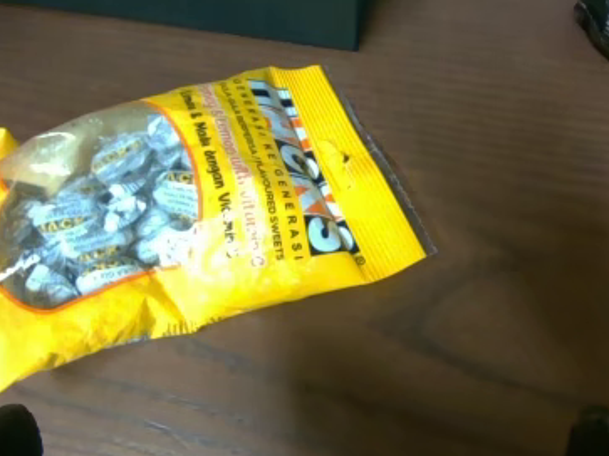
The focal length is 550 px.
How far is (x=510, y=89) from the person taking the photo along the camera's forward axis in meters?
0.246

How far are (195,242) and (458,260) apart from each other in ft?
0.335

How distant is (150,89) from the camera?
0.256 m

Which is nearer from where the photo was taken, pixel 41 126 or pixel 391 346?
pixel 391 346

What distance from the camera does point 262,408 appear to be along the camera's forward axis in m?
0.195

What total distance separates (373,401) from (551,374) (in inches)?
2.56

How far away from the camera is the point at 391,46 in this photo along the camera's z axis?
26.0 centimetres

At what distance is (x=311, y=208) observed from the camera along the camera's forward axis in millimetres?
193

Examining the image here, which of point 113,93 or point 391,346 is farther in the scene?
point 113,93

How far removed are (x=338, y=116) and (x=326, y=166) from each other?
0.031m

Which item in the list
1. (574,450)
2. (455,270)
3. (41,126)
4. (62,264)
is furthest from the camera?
(41,126)

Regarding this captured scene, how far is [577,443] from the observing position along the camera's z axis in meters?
0.090

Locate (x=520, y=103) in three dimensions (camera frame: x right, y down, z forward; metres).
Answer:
(0.096, -0.055, 0.243)

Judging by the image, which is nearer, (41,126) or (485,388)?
(485,388)

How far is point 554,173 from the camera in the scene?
0.228 metres

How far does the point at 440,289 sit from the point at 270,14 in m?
0.142

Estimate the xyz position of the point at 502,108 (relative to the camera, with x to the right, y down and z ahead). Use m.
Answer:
(0.087, -0.053, 0.242)

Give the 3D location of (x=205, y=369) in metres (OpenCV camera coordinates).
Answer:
(-0.037, 0.053, 0.201)

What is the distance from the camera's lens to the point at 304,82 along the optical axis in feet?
0.791

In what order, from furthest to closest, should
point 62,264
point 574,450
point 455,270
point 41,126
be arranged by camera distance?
1. point 41,126
2. point 455,270
3. point 62,264
4. point 574,450

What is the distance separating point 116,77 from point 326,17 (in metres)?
0.103

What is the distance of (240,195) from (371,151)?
0.071 m

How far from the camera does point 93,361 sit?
0.672 feet
